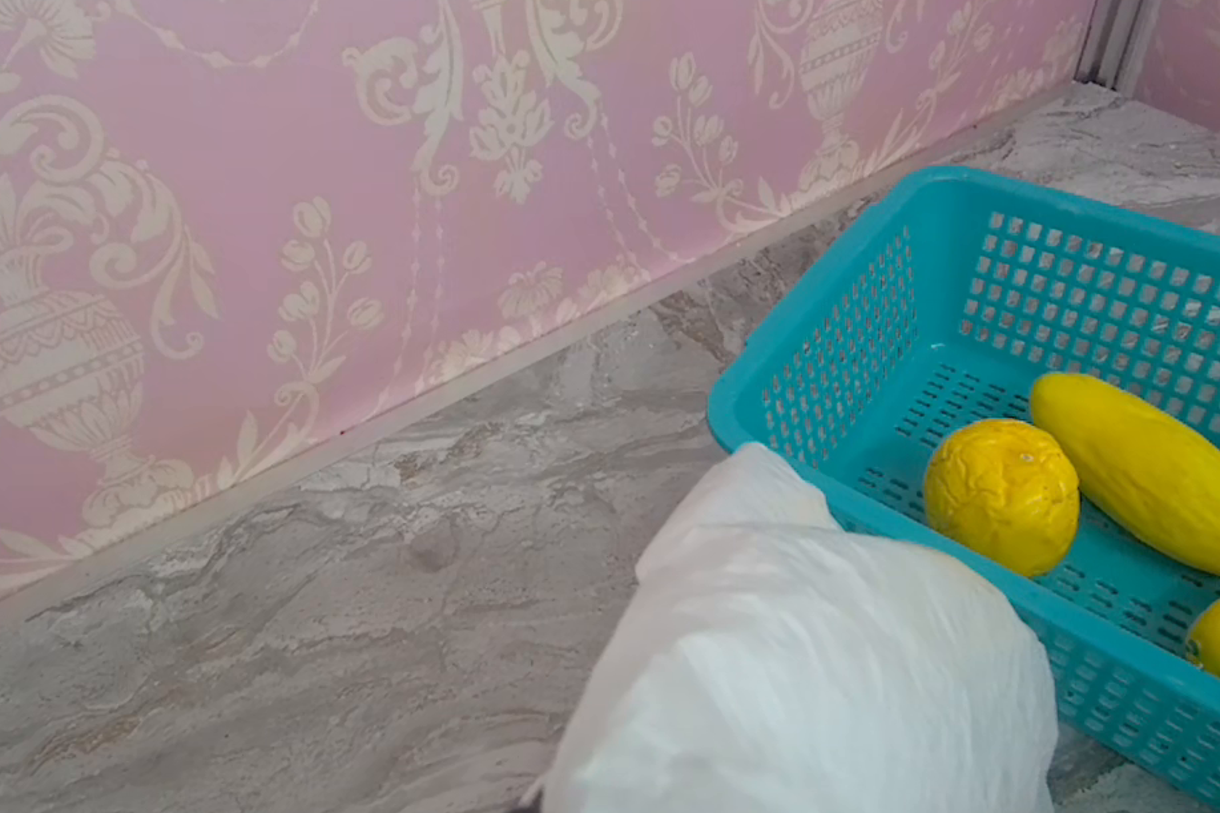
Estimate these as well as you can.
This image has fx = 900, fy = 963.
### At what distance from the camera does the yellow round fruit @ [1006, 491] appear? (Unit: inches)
17.3

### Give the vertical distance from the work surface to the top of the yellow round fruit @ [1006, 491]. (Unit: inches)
2.5

